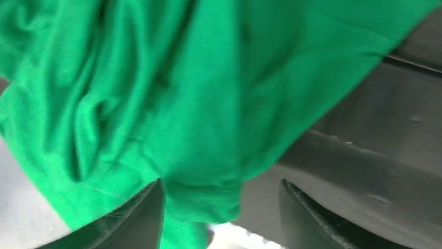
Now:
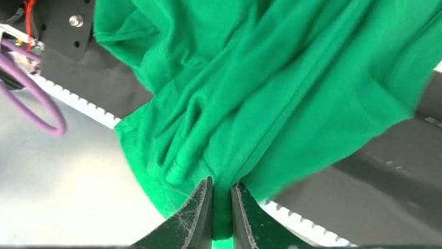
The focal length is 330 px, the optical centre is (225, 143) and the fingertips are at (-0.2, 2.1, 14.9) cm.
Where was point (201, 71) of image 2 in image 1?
[51, 34]
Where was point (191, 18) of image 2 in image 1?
out of view
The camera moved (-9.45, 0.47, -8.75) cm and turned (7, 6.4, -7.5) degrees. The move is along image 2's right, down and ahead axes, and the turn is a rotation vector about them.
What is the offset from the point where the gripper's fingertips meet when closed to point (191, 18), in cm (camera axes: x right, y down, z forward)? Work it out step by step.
Match in image 1: out of view, so can't triangulate
Estimated depth ≈ 24.5 cm
Right of the camera = (x - centre x) × depth / focal length = (191 - 225) × 24.5 / 330 = -2.5 cm
Down from the camera = (y - centre y) × depth / focal length = (18 - 143) × 24.5 / 330 = -9.3 cm
From the fingertips = (right, down, depth) - fingertips = (-2.5, -9.3, 24.5) - (-0.2, 2.1, 14.9) = (-2.3, -11.4, 9.6) cm
Between the fingers? no
